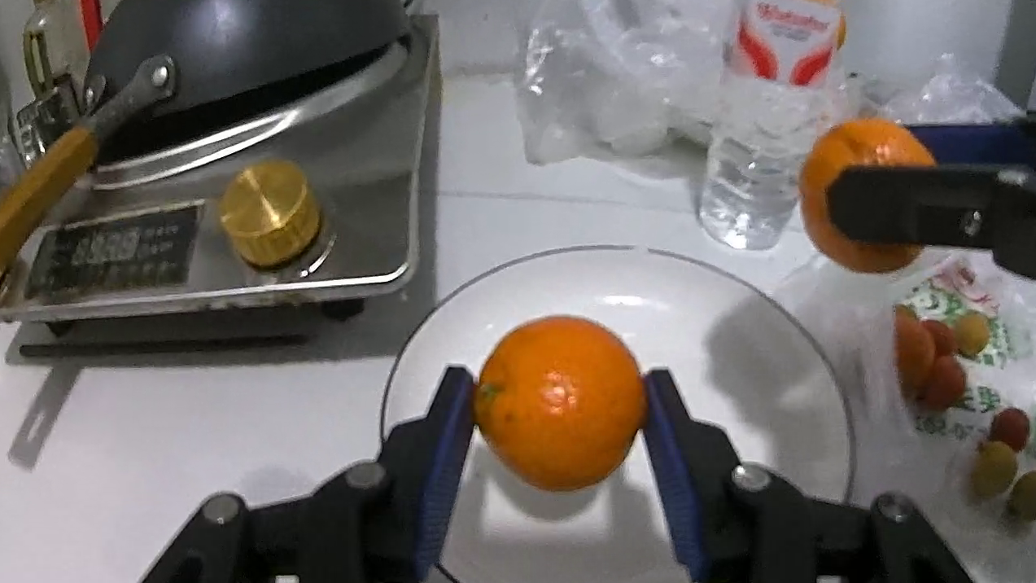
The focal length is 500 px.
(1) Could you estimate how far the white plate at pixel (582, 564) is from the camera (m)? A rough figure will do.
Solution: Roughly 0.15 m.
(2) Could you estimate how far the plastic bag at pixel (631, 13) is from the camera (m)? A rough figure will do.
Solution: Roughly 0.30 m.
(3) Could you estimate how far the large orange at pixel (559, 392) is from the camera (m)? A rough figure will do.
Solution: Roughly 0.10 m.
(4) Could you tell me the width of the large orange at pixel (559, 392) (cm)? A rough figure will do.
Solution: My estimate is 4 cm.
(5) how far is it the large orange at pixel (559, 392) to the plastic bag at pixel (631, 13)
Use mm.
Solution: I get 278 mm.
